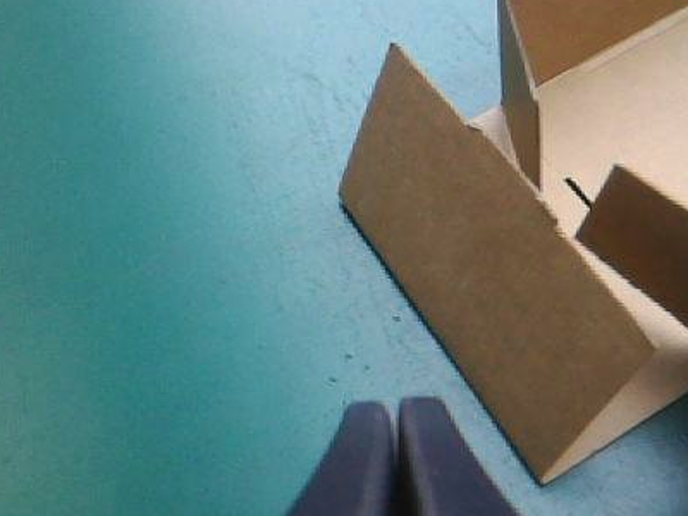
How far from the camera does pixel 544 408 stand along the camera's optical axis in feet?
1.139

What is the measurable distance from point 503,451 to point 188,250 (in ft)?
0.617

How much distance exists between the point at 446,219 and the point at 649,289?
0.309 feet

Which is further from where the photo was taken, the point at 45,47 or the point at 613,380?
the point at 45,47

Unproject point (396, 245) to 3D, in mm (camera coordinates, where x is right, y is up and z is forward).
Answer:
(25, 6, 406)

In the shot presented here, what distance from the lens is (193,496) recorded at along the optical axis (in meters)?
0.376

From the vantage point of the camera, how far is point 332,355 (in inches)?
15.81

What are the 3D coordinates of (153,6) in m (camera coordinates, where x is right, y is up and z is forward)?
(-0.119, 0.158, 0.539)

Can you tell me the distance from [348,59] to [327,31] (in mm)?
27

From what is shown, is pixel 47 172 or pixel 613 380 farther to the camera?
pixel 47 172

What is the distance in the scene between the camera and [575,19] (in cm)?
42.9

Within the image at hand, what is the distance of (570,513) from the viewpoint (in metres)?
0.352

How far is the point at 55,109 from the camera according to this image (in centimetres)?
50.4

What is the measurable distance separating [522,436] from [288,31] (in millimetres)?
283

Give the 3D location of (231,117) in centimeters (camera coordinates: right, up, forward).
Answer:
(-6.4, 8.0, 48.4)

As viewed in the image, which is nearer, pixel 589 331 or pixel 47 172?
pixel 589 331

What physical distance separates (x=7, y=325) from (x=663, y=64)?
0.365 m

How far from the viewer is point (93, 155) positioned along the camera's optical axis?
482mm

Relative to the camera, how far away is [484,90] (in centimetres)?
47.1

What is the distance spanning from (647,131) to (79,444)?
317mm

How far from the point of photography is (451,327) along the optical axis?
38.5cm
